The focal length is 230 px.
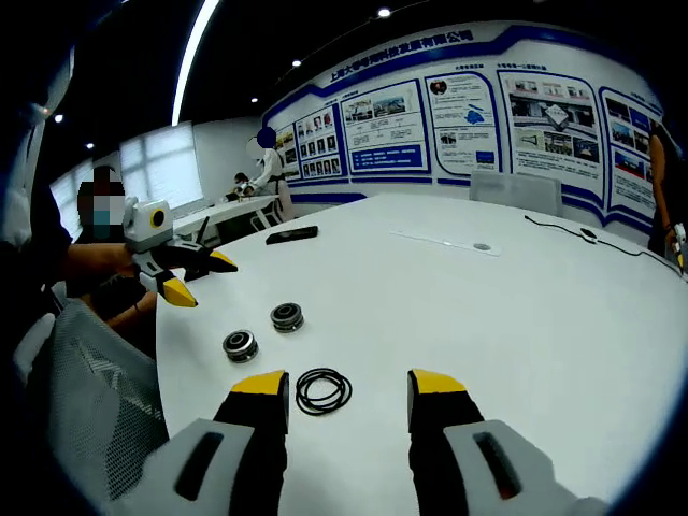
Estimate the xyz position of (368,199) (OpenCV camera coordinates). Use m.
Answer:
(0.100, -0.340, 1.117)

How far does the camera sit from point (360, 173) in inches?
102.38

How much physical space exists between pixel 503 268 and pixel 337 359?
0.332 metres

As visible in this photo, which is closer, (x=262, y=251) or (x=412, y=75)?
(x=262, y=251)

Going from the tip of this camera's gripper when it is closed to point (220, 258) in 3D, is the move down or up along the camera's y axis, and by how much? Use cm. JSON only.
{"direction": "up", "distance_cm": 7.2}

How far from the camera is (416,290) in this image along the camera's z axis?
32.5 cm

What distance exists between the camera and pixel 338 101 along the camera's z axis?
231.9 cm

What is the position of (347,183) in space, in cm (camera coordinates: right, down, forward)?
(-1.0, -106.9, 279.1)

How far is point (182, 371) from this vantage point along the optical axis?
205mm

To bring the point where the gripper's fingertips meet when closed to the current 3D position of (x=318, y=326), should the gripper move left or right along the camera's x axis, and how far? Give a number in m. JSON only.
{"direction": "left", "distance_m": 0.042}

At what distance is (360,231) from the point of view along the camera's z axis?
24.77 inches

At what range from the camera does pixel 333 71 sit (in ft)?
6.981

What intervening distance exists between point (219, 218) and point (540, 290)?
214.6cm

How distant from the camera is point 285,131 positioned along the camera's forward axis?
10.429ft

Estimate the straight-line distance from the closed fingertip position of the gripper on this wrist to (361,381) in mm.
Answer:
83

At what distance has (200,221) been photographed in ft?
5.336

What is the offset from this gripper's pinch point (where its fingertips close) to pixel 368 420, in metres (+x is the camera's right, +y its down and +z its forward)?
(0.012, 0.064, 0.029)

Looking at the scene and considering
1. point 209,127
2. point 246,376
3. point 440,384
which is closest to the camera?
point 440,384

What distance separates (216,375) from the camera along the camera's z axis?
0.671ft

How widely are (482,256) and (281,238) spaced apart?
0.518 m

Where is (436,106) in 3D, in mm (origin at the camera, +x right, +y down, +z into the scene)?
(827, -1493, 1626)

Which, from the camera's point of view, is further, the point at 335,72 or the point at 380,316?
the point at 335,72

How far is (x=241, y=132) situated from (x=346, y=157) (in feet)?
8.001

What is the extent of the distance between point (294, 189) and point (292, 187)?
0.175 feet

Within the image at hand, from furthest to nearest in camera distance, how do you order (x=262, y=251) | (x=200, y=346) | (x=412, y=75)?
(x=412, y=75), (x=262, y=251), (x=200, y=346)

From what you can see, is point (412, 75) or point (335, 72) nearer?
point (412, 75)

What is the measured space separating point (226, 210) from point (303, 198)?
6.092ft
